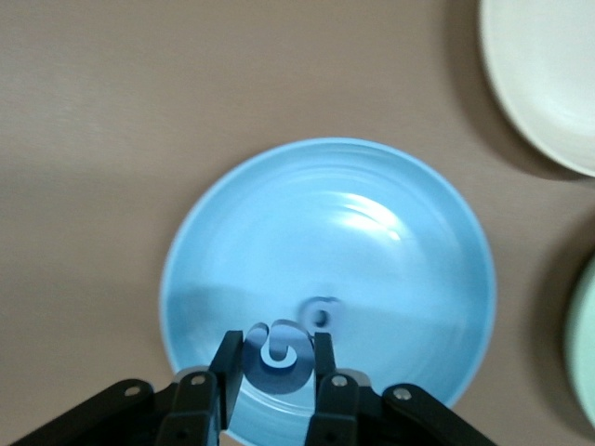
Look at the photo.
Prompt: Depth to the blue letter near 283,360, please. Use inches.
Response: 5.9

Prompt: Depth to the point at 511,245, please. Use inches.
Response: 9.6

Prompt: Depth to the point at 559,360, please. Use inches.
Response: 10.1

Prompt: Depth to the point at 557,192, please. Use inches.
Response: 9.5

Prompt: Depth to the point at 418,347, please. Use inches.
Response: 9.4

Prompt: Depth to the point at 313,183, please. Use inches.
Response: 8.6

